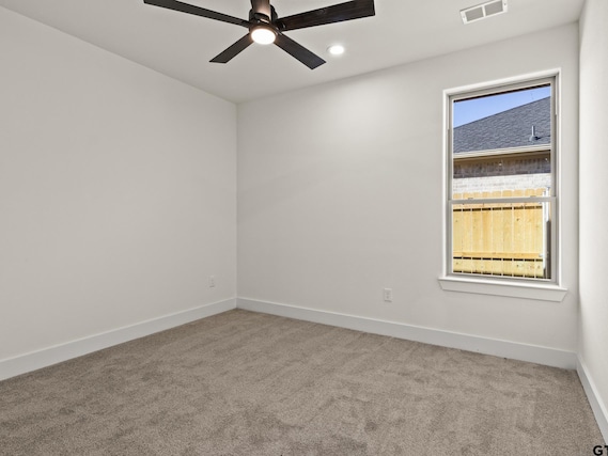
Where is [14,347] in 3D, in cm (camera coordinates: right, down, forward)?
(-216, 89, 268)

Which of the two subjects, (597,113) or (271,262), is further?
(271,262)

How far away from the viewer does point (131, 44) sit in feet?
10.3

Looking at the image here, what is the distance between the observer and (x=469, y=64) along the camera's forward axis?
10.3 ft

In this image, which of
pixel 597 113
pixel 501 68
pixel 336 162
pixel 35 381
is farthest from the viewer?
pixel 336 162

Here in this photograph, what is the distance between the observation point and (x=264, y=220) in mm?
4463

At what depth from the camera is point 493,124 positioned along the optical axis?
126 inches

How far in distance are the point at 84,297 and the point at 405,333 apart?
2.95 m

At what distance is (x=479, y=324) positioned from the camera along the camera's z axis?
3.11m

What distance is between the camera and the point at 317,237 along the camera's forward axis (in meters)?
4.04

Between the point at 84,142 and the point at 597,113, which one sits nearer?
the point at 597,113

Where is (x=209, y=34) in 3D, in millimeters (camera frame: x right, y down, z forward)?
(-779, -1603, 2962)

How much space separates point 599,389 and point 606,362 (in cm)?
27

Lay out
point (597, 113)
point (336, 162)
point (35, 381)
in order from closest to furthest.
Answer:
point (597, 113), point (35, 381), point (336, 162)

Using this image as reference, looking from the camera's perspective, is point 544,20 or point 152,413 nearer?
point 152,413

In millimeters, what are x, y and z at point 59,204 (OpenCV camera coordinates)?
(-2004, -192, 2942)

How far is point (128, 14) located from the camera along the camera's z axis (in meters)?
2.68

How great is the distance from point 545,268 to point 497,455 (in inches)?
71.6

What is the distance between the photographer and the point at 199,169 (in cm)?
420

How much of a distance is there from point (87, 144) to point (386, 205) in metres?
2.80

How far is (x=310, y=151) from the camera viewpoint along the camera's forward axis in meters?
4.09

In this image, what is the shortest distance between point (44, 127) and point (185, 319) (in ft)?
7.50

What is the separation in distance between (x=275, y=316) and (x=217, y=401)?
2.00m
